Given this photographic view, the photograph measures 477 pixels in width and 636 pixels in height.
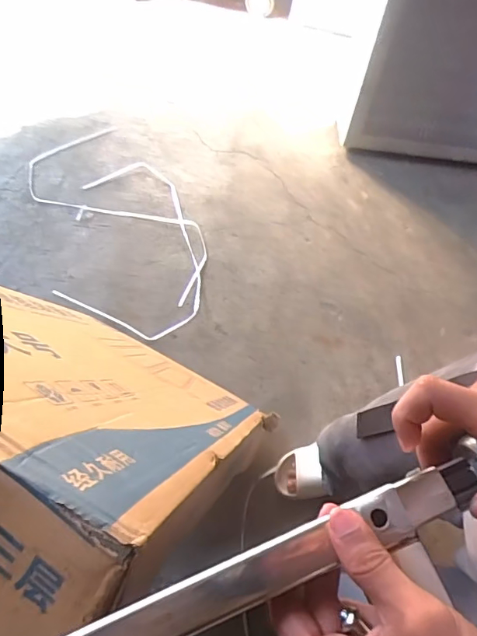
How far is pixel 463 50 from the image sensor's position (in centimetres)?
153.2

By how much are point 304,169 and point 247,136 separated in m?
0.238

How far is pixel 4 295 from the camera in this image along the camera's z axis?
2.759 ft

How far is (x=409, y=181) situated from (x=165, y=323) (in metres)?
1.061

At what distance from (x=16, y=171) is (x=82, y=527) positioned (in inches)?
63.66

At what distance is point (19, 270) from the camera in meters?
1.474

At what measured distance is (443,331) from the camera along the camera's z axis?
4.750 ft

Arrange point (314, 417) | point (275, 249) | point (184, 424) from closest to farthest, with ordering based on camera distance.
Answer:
point (184, 424) < point (314, 417) < point (275, 249)

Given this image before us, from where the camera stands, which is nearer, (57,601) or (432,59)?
(57,601)

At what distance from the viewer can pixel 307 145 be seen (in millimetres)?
1766

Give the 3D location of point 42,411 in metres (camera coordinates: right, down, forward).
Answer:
(-0.178, 0.085, 0.437)

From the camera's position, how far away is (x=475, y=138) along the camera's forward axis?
175.5 cm

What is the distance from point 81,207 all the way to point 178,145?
427mm

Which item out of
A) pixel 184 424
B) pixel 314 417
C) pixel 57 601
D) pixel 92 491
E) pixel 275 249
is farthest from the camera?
pixel 275 249

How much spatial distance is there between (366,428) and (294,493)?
24.81 inches

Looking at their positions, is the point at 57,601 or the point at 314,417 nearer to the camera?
the point at 57,601

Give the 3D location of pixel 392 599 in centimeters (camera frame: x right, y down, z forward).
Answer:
(7.3, 13.2, 22.7)

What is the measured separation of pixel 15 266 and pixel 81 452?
49.18 inches

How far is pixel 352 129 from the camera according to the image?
1.704 metres

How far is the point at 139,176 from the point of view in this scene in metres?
1.690

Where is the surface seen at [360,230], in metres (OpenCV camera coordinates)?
(0.413, -0.297, 1.641)

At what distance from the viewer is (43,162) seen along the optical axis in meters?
1.647

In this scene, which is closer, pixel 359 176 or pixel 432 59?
pixel 432 59
